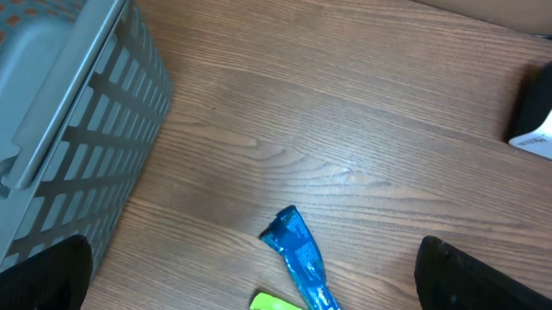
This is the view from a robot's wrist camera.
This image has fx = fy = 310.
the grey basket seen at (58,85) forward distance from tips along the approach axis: 2.8 inches.
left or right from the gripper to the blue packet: Right.
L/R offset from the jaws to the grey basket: Left by 3.5 inches.
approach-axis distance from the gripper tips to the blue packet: 8.8 inches.
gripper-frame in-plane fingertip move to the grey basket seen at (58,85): Left by 3.5 inches and up by 1.3 inches.
